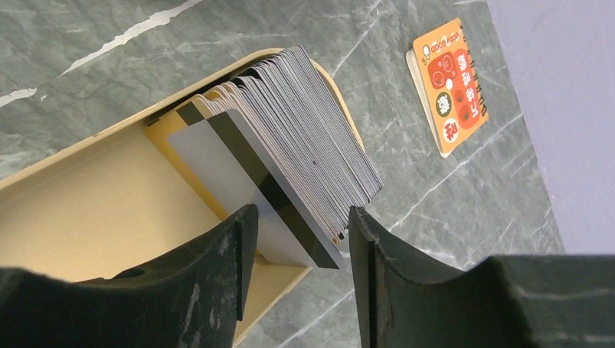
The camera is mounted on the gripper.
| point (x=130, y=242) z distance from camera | 6.1in |
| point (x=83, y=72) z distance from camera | 5.8in |
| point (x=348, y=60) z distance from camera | 9.3in |
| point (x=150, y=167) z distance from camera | 6.3in |
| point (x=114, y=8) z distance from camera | 6.0in |
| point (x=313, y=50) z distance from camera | 8.6in |
